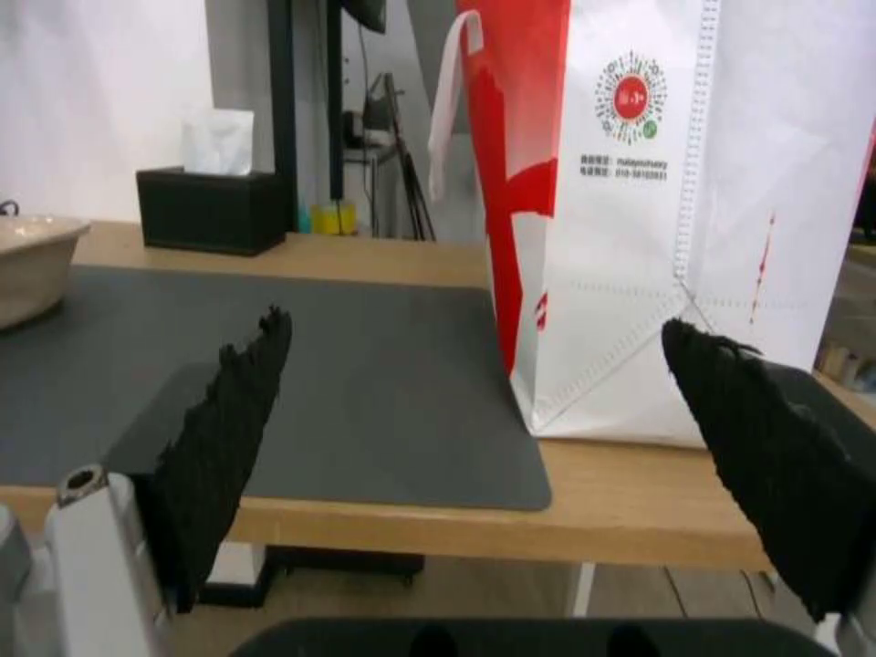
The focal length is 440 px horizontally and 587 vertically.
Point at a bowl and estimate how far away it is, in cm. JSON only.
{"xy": [37, 245], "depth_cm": 45.6}
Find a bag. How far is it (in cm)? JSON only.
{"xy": [671, 149], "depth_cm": 30.3}
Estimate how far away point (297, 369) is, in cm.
43.6
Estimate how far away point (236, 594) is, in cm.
116.1
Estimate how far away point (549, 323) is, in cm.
34.0
